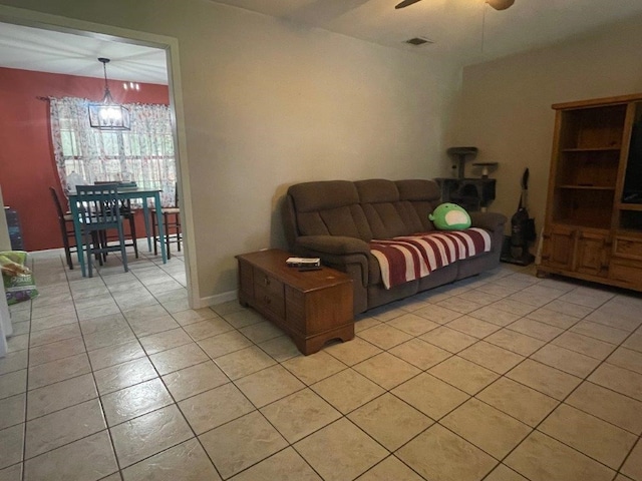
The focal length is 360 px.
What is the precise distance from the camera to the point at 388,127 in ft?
13.4

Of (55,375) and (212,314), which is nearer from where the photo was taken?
(55,375)

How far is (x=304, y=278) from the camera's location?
7.80 feet

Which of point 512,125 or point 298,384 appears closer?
point 298,384

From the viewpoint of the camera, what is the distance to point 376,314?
2.88 meters

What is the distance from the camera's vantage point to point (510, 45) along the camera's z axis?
3.83 meters

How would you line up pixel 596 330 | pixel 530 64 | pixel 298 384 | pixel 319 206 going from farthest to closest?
pixel 530 64
pixel 319 206
pixel 596 330
pixel 298 384

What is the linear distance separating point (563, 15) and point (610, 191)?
5.55 feet

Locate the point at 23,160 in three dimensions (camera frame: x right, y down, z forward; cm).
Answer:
(-389, -104, 471)

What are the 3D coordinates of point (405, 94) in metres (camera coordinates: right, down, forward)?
(0.98, -1.69, 4.18)

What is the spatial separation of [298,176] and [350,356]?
1.82 meters

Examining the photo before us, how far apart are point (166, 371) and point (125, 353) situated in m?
0.41

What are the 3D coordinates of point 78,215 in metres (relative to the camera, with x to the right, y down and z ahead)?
(-2.66, -0.27, 3.96)

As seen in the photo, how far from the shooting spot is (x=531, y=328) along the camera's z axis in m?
2.56

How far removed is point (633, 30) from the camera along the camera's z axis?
330 cm

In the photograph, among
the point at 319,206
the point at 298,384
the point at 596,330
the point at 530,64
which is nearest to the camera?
the point at 298,384

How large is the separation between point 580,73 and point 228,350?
14.0 feet

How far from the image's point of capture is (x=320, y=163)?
3.56 m

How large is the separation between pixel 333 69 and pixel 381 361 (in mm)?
2733

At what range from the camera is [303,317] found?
2.21 metres

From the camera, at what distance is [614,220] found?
3084 millimetres

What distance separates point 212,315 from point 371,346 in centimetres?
132

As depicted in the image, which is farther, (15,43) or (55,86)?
(55,86)
